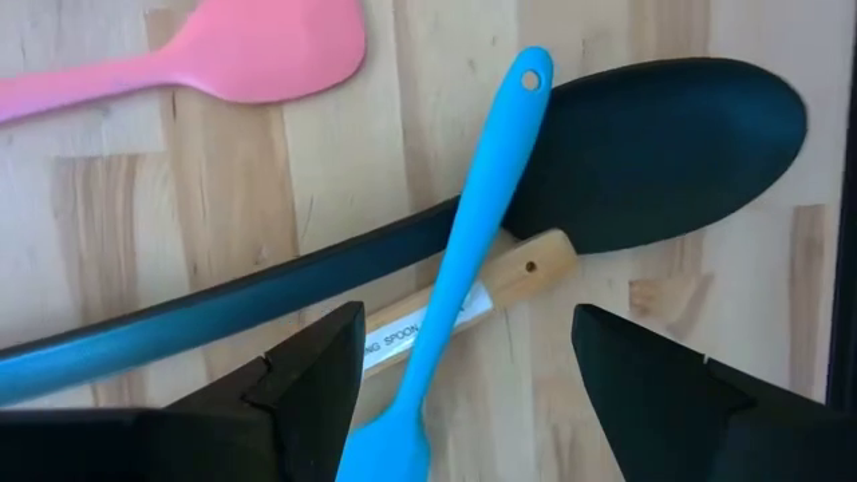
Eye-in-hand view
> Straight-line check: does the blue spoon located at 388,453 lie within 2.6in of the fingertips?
No
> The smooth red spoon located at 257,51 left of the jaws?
Yes
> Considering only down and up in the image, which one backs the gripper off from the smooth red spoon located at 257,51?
Down
